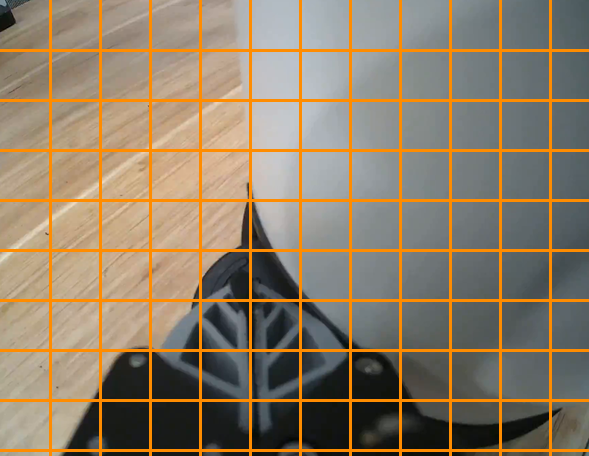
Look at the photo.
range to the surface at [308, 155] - 6.4 cm
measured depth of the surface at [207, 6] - 32.9 cm
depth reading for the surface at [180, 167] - 18.7 cm
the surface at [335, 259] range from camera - 7.5 cm
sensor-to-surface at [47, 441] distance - 10.4 cm
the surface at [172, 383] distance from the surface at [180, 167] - 14.7 cm
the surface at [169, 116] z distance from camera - 21.4 cm
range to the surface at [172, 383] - 6.4 cm
